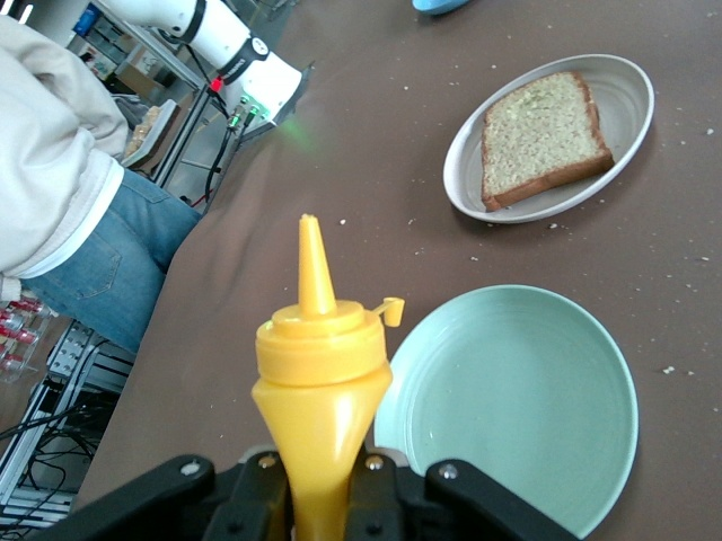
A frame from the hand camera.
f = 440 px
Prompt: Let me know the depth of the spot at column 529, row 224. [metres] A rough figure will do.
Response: ~0.40 m

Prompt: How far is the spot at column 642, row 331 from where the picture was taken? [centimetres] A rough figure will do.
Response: ~30 cm

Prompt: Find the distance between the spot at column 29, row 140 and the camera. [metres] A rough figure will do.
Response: ~0.81 m

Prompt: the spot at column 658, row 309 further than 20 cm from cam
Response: yes

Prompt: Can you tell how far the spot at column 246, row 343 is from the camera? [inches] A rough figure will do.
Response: ~24 in

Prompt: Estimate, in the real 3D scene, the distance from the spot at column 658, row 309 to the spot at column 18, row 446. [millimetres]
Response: ~1483 mm

